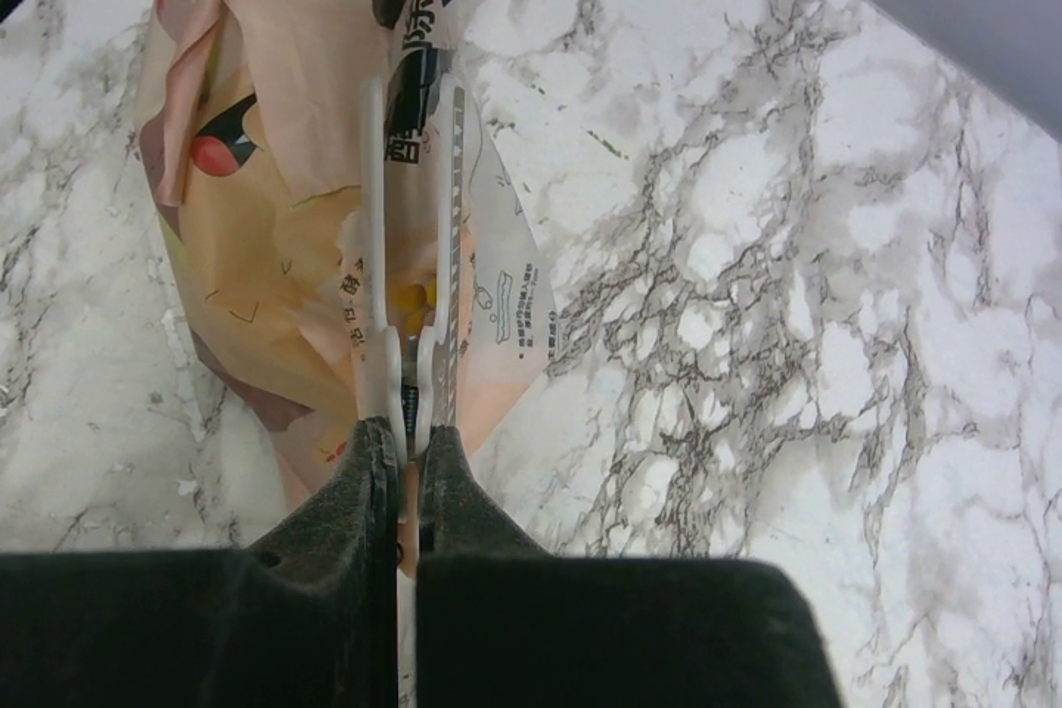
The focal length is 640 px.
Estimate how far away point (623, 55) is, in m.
0.37
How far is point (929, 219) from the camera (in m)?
0.41
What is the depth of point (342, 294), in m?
0.19
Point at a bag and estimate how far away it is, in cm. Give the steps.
Pixel: (260, 67)
Endpoints: (173, 269), (503, 169)
Apparent size = √((503 - 173)² + (269 - 169)²) = 345 px
Actual size ≈ 11.1 cm
Distance from the camera = focal length × actual size / apparent size = 640 × 11.1 / 345 = 20.6 cm
